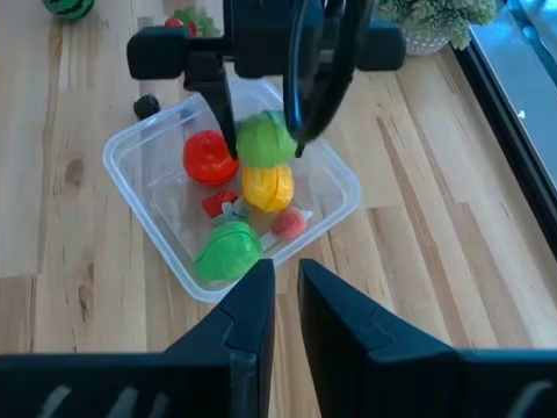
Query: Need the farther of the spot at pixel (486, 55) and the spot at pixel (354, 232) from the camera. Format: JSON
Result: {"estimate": "spot at pixel (486, 55)"}
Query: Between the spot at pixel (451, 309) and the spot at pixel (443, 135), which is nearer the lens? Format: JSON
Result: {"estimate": "spot at pixel (451, 309)"}
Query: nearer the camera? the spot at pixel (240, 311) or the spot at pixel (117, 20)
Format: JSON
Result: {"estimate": "spot at pixel (240, 311)"}
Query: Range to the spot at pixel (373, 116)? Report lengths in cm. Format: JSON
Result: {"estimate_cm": 44.8}
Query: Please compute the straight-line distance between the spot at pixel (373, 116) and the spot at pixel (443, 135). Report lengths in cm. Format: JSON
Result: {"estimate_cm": 8.6}
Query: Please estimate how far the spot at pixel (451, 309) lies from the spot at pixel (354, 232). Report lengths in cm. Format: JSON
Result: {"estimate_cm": 11.5}
